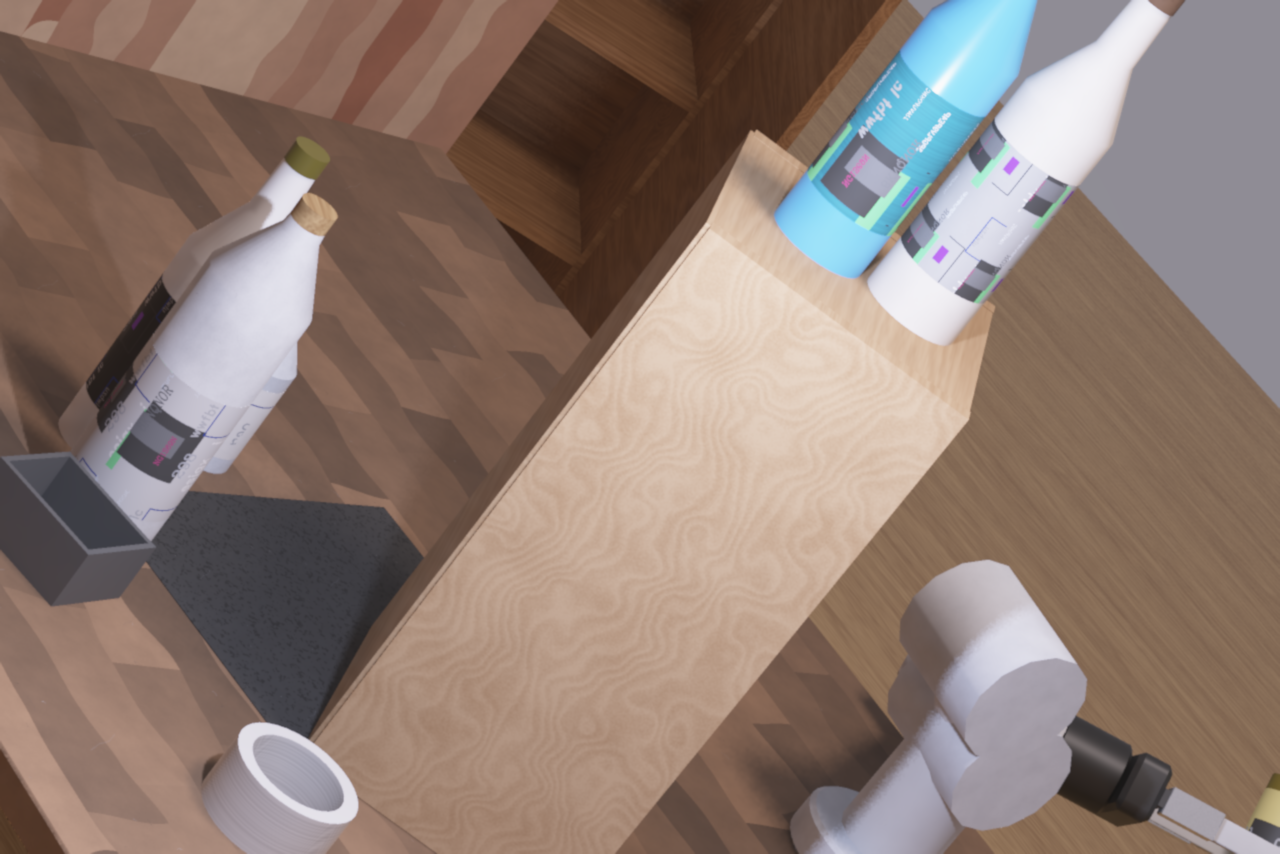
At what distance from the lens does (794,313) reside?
283.0 cm

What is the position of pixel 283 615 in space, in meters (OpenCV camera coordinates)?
(-0.273, 0.144, 3.155)

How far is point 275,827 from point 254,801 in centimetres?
2.3

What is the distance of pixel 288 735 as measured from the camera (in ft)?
9.54

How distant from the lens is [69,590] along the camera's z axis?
2951 millimetres

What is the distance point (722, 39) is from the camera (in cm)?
477.3

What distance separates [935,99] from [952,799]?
2.278 ft

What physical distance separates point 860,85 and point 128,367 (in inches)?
192.76

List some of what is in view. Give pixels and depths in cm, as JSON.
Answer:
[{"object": "bottle", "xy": [205, 365], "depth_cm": 298.3}]

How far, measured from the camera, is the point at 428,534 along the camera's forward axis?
3.43 m

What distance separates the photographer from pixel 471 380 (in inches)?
147.20

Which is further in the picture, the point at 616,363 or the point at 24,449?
the point at 24,449

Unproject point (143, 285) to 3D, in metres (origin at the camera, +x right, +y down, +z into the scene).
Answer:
(-0.418, -0.119, 3.470)

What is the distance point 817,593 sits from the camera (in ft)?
9.50

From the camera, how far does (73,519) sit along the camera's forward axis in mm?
3032

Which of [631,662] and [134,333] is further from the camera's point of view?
[134,333]

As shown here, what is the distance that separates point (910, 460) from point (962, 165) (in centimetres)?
21.5
